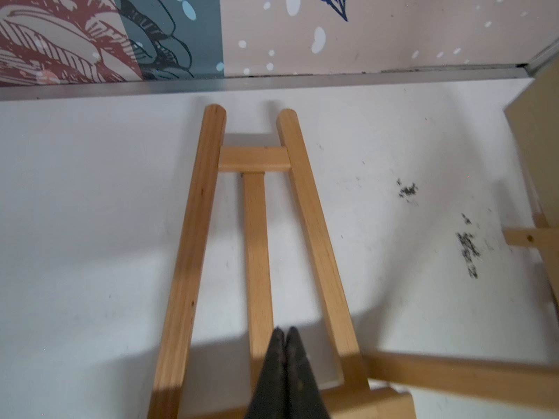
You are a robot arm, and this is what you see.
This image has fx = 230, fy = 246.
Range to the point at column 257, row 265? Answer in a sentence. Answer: The point at column 257, row 265 has a depth from the camera of 19.7 centimetres.
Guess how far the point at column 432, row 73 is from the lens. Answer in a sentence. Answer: In camera coordinates, the point at column 432, row 73 has a depth of 35.0 centimetres.
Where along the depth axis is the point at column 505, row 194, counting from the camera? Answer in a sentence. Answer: The depth of the point at column 505, row 194 is 30.1 centimetres.
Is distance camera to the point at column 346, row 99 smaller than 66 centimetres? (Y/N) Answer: Y
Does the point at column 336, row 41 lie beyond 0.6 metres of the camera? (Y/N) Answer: N
